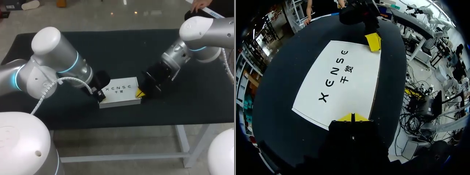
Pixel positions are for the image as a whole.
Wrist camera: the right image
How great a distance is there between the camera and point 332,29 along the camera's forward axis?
291 mm

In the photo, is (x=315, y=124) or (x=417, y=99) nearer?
(x=315, y=124)

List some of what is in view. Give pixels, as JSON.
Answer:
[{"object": "box", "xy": [342, 80]}]

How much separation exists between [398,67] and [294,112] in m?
0.306

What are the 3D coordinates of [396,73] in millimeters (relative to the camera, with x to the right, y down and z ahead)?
(116, -34, 183)

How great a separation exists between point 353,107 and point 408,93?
1.071 m

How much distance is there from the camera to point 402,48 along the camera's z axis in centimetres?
23.0

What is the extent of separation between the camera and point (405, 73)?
0.608 ft

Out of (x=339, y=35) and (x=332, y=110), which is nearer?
(x=332, y=110)

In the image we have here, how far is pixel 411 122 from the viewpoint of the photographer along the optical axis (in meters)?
0.646

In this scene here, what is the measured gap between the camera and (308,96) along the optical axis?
136 millimetres

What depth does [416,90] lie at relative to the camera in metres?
0.921

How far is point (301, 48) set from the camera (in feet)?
0.798

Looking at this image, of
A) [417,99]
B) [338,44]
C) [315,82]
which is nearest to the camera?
[315,82]

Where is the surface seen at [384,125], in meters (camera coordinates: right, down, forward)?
(0.063, 0.081, 0.134)

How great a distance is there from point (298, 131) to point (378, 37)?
0.917ft

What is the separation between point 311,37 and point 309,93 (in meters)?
0.303

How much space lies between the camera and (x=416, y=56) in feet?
3.603
